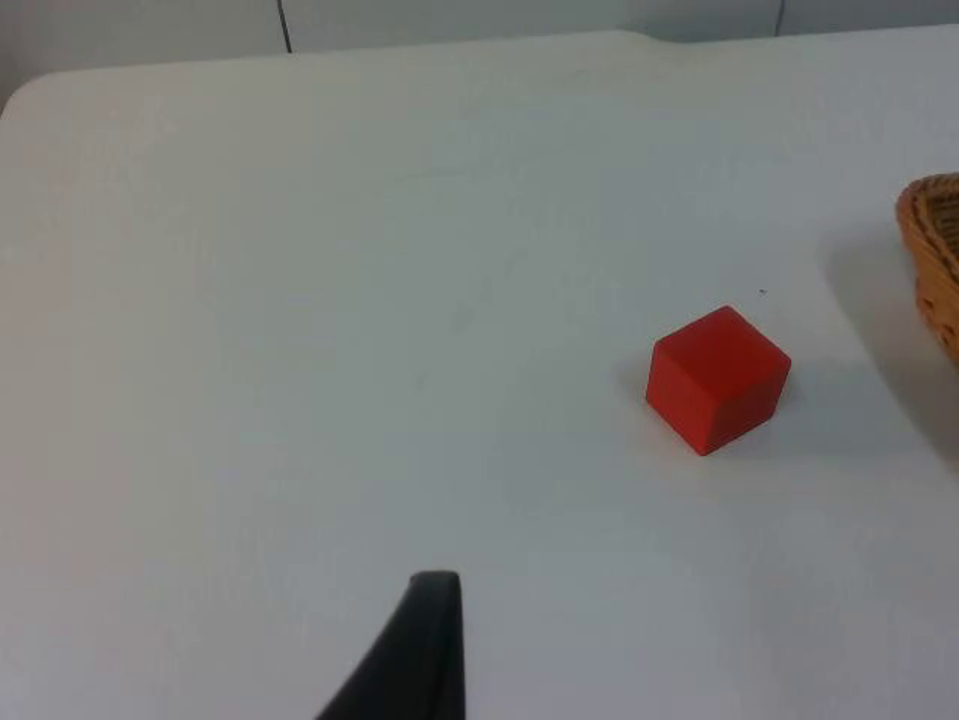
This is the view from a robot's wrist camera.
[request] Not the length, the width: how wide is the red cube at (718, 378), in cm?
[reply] 6.6 centimeters
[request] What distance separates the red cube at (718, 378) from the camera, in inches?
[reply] 17.7 inches
